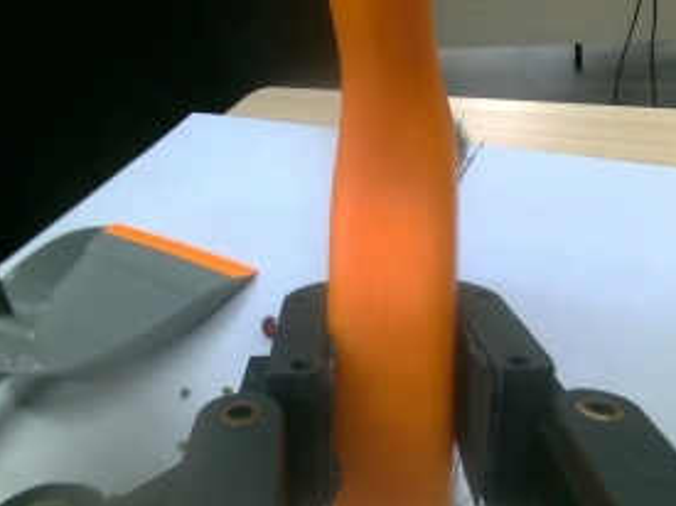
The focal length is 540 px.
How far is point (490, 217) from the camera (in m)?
0.340
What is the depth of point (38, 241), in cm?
48.4
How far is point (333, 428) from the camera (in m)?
0.087
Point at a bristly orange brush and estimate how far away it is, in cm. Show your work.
Position in the image: (392, 264)
Edges: (328, 294), (453, 295)
Apparent size = √((453 - 328)² + (295 - 294)²) = 125 px
Actual size ≈ 2.1 cm
Depth = focal length × actual size / apparent size = 540 × 2.1 / 125 = 9.1 cm
